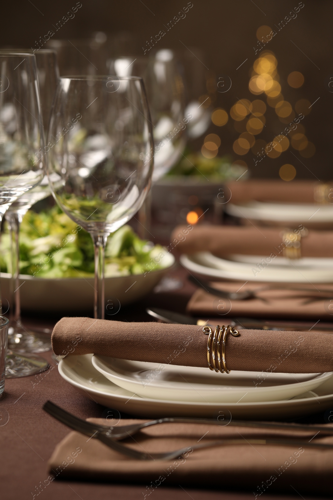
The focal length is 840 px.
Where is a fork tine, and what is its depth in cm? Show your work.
Position in the image: (71, 419)
Opposite edges: (43, 406), (108, 429)
Apparent size = √((108 − 43)² + (429 − 406)²) = 69 px
True size ≈ 4.5 cm
Depth = focal length × true size ÷ apparent size = 840 × 4.5 ÷ 69 = 54.8 cm
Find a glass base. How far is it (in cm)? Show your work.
Position in the image: (28, 340)
Opposite edges: (8, 337), (50, 343)
Apparent size = √((50 − 8)² + (343 − 337)²) = 42 px
True size ≈ 3.8 cm
Depth = focal length × true size ÷ apparent size = 840 × 3.8 ÷ 42 = 76.0 cm
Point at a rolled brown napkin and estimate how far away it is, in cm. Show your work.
Position in the image: (275, 191)
Opposite edges: (230, 190), (324, 191)
Apparent size = √((324 − 230)² + (191 − 190)²) = 94 px
True size ≈ 14.4 cm
Depth = focal length × true size ÷ apparent size = 840 × 14.4 ÷ 94 = 128.7 cm
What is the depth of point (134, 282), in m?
0.790
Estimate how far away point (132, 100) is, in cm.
63.7
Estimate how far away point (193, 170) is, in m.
1.391
